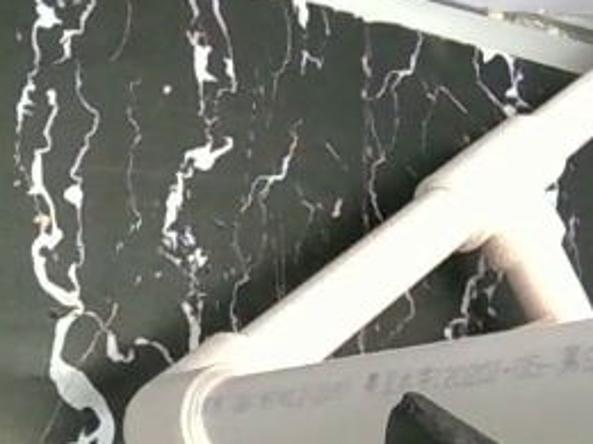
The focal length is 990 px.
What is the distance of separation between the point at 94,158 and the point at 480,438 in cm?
26.6

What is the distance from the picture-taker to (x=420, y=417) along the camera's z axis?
0.13 meters

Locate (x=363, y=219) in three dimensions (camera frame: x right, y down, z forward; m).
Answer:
(0.027, 0.000, 0.424)

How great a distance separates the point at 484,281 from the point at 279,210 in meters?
0.10

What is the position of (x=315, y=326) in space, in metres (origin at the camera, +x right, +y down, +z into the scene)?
(0.006, 0.036, 0.336)

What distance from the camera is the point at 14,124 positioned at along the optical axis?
354 millimetres

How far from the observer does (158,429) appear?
0.28 metres

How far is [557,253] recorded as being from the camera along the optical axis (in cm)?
41.8

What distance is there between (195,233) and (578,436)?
0.723 feet

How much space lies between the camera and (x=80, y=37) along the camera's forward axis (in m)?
0.38

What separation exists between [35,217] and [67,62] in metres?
0.06

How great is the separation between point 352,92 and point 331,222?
6.0 cm

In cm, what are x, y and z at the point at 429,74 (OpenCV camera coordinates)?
(5.8, -6.6, 46.0)

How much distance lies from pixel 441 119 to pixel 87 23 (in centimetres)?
16.7

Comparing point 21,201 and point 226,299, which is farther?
point 226,299

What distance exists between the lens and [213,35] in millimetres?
406

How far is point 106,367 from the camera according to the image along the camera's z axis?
0.35m

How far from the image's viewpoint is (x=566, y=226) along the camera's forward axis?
48.2cm

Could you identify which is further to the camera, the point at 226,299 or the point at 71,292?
the point at 226,299

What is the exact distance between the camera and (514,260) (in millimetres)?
414
